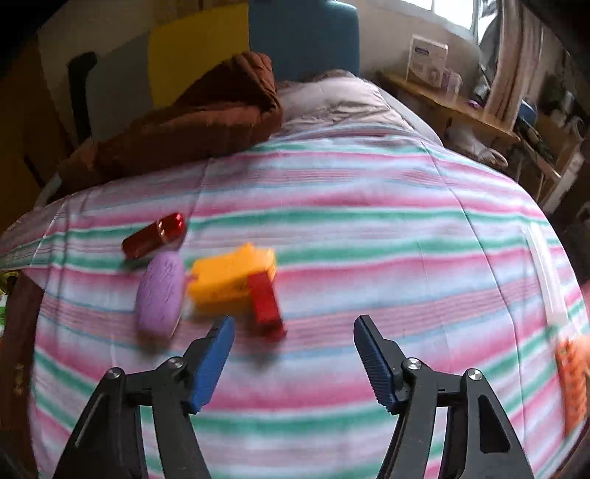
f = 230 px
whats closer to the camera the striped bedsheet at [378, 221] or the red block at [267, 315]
The red block

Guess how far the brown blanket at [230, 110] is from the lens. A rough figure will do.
10 inches

